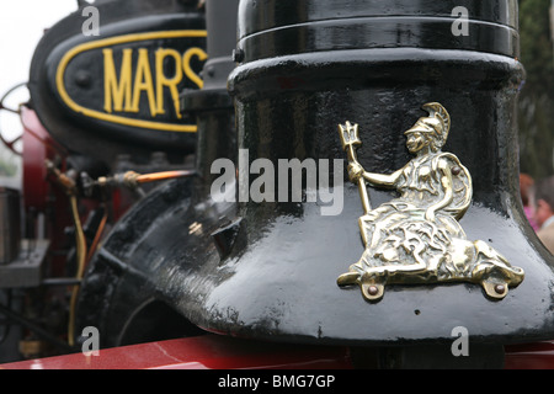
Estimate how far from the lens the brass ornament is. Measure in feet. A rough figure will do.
5
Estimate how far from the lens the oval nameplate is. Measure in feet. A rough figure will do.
8
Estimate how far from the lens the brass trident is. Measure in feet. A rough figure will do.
5
